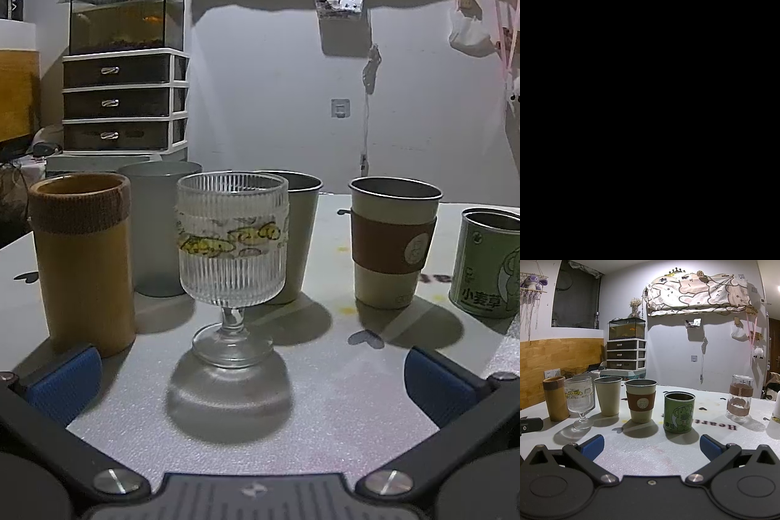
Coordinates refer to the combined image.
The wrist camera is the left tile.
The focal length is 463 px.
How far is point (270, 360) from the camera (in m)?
0.32
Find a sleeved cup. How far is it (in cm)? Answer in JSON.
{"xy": [393, 247], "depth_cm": 36.2}
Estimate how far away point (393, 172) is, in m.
1.33
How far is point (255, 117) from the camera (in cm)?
134.7
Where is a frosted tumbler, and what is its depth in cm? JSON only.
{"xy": [159, 223], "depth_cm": 38.1}
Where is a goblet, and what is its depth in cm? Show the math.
Pixel: (233, 266)
Edges: (179, 270), (285, 270)
Size in pixels = 285 - 179 = 106 px
True size ≈ 6.7 cm
Distance = focal length × true size / size in pixels = 463 × 6.7 / 106 = 29.3 cm
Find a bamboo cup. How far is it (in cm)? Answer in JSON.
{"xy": [82, 260], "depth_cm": 28.0}
